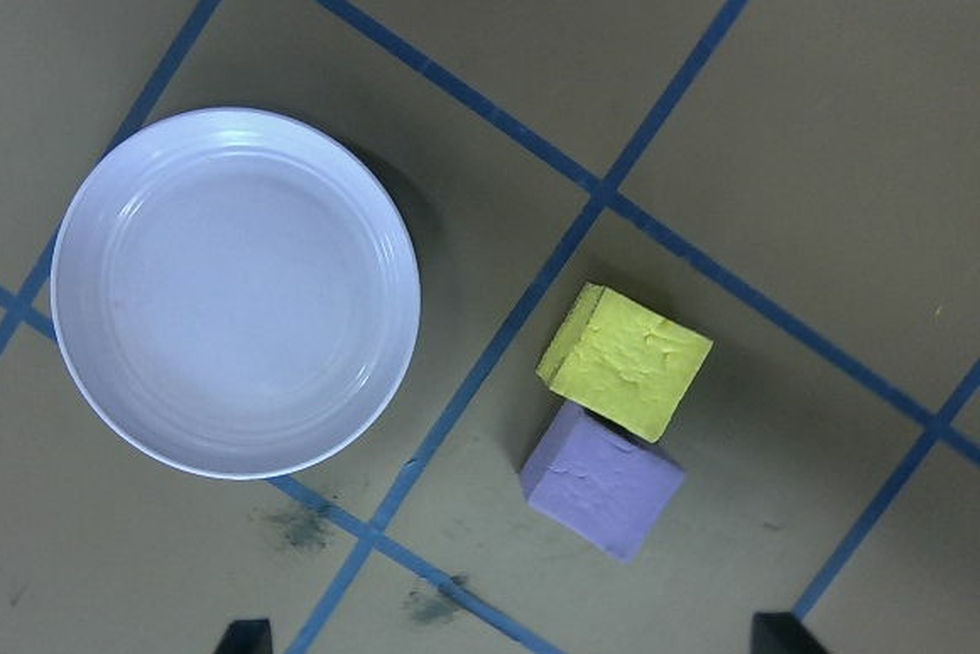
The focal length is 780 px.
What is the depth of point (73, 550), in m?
0.462
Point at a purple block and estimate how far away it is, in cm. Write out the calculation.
Location: (602, 482)
Endpoints: (570, 528), (625, 437)
Size in pixels = √((625 - 570)² + (528 - 437)²) = 106 px
True size ≈ 5.5 cm
Depth = focal length · true size / size in pixels = 780 · 5.5 / 106 = 40.5 cm
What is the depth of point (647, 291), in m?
0.446
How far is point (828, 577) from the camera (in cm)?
46.3
